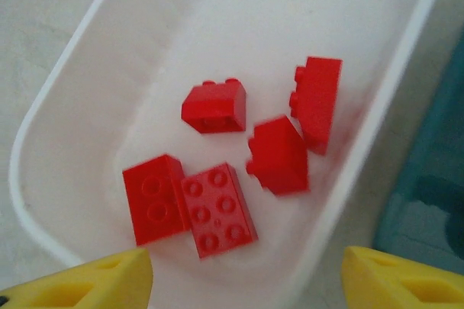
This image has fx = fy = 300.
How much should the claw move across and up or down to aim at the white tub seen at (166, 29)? Left: 5.5 centimeters and up: 5.6 centimeters
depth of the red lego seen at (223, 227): Roughly 16.5 centimeters
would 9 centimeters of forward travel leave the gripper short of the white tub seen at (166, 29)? Yes
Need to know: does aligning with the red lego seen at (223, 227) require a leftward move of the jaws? Yes
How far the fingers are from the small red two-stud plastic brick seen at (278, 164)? Roughly 6.8 centimeters
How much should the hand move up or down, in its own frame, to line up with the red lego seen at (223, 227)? Down: 3.9 centimeters
